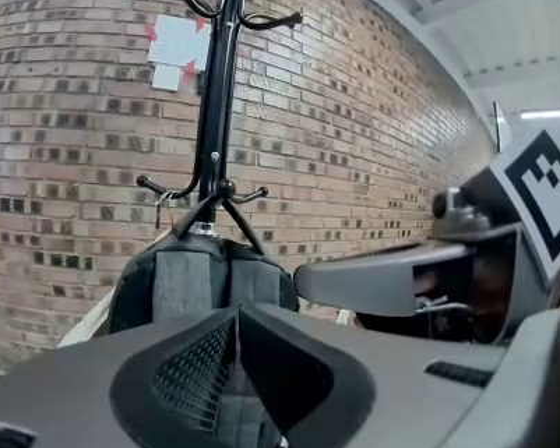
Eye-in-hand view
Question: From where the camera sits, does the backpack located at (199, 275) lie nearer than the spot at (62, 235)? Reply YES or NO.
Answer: YES

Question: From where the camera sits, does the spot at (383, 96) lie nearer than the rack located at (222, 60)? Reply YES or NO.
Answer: NO

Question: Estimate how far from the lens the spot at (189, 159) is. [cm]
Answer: 63.9 cm

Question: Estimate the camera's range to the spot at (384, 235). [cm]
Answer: 128.1 cm

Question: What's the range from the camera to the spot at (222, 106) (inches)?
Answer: 11.9 in

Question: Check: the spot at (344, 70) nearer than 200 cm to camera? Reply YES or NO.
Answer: YES

